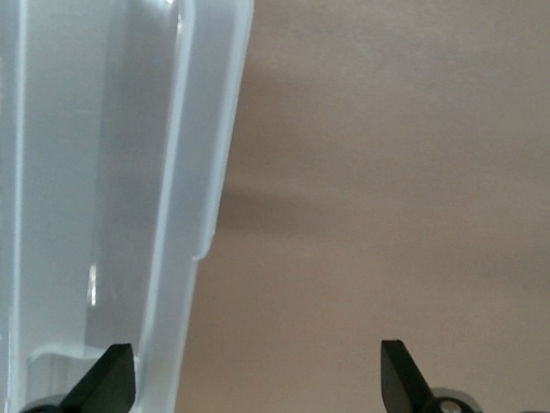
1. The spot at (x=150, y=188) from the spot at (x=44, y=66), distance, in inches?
roughly 3.5in
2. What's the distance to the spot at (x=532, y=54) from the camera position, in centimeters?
roughly 27.4cm
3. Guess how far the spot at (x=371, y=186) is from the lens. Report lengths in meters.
roughly 0.308m
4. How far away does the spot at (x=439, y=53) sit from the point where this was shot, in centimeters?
roughly 27.5cm
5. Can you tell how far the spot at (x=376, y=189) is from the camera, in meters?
roughly 0.309m
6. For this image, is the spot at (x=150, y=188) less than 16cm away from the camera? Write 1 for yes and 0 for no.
0
